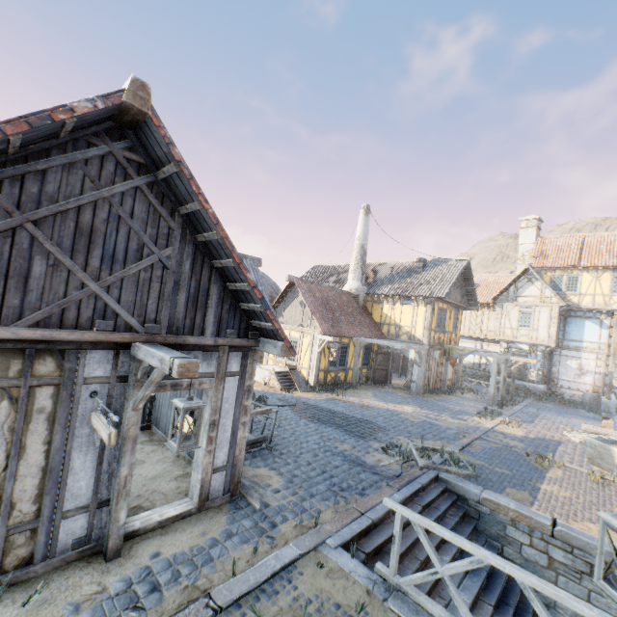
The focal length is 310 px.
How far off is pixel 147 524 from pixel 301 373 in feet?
39.2

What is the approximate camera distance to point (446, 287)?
18281 mm

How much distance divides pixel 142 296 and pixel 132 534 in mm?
3599

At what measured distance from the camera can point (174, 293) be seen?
15.2ft

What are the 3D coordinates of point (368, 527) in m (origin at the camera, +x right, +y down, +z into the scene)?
(1.12, 4.07, 5.72)

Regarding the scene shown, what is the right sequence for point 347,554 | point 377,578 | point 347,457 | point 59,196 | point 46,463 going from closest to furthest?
point 59,196 < point 46,463 < point 377,578 < point 347,554 < point 347,457

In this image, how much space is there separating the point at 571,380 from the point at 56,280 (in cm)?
2975

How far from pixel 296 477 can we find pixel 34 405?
5240 millimetres

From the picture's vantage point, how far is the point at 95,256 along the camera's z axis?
3.88m

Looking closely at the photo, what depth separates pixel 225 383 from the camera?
5.63 metres

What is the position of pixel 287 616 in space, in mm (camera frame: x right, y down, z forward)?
(-253, 3764, 3770)

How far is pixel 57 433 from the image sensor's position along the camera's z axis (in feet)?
12.8

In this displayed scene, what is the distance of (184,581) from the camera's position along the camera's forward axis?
159 inches

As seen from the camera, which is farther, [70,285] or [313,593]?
[313,593]

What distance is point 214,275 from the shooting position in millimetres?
5031

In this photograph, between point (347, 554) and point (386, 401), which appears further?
point (386, 401)

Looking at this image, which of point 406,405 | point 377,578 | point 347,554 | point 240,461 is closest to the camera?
point 377,578

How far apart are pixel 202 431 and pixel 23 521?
7.89ft

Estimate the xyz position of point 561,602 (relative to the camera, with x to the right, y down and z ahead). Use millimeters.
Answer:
(2568, 2979, 3131)

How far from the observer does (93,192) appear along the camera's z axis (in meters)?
3.81

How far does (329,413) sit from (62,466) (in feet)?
31.2

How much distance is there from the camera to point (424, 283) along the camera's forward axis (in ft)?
63.8

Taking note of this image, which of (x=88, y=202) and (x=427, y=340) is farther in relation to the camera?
(x=427, y=340)
